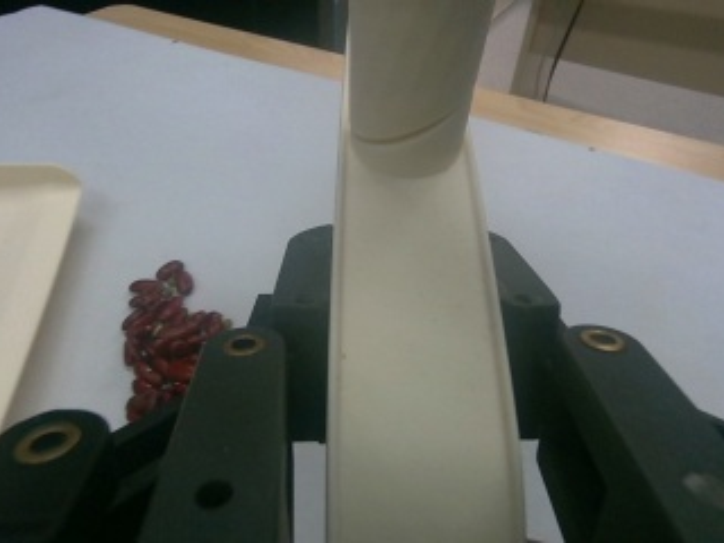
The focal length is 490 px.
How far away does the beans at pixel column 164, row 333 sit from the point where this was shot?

About 22.4 cm

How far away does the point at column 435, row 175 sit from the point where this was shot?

About 9.4 cm

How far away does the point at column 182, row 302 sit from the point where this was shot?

About 24.2 cm

